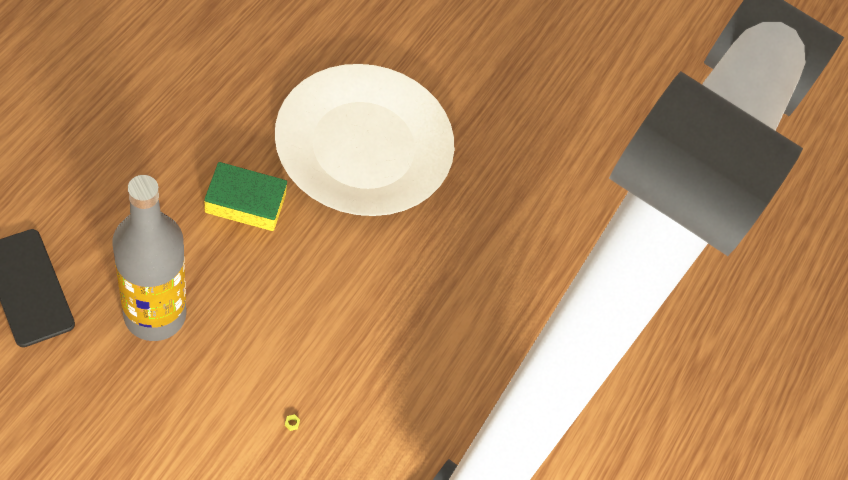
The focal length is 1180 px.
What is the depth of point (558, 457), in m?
1.450
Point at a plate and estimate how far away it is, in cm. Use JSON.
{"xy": [364, 139], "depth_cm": 162.0}
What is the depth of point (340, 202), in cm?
155.2
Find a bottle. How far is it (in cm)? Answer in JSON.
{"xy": [150, 265], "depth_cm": 127.2}
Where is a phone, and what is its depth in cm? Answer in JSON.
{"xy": [31, 290], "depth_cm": 143.6}
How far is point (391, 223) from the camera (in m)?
1.569
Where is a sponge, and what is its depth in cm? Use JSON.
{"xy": [245, 196], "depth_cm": 151.3}
